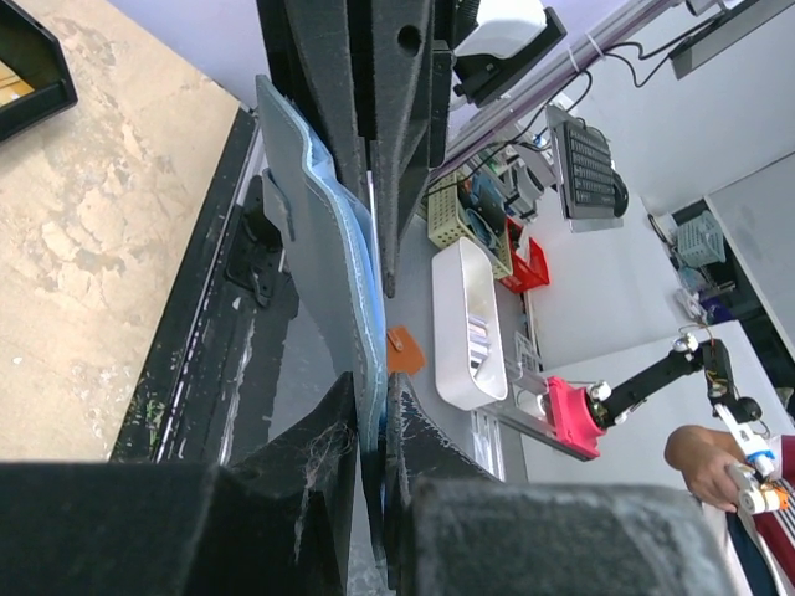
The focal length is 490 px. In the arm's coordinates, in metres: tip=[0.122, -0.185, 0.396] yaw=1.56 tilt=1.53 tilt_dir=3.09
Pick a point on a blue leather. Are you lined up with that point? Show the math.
Blue leather: pixel (336, 250)
Where the gripper would land if it went straight down: (40, 571)
Gap right in the image: about -0.034 m (as if seen from straight overhead; perspective puts the point's pixel right of the landing spot)
Gap up in the image: about 0.018 m
Image right, in the arm's axes = (cos(yaw), sin(yaw)) = (cos(1.56), sin(1.56)) = (0.011, 1.000)
Image up, in the arm's axes = (-sin(yaw), cos(yaw)) = (-1.000, 0.011)
Move = gap right * image right + gap up * image up = -0.034 * (0.011, 1.000) + 0.018 * (-1.000, 0.011) = (-0.018, -0.034) m
New position = tip + move = (0.122, -0.185) + (-0.018, -0.034) = (0.104, -0.219) m
Distance to move = sqrt((-0.018)^2 + (-0.034)^2) = 0.038 m
Lined up (within 0.02 m)? 0.038 >= 0.02, so no
